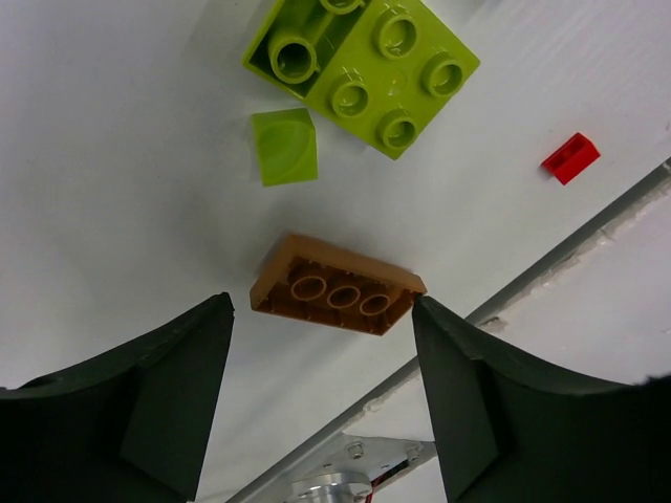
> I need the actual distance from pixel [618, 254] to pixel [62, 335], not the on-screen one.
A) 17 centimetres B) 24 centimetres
B) 24 centimetres
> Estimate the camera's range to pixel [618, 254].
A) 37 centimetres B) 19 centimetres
B) 19 centimetres
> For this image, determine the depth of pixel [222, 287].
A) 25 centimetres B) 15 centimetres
B) 15 centimetres
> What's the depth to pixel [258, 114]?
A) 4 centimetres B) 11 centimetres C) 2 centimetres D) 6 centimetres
B) 11 centimetres
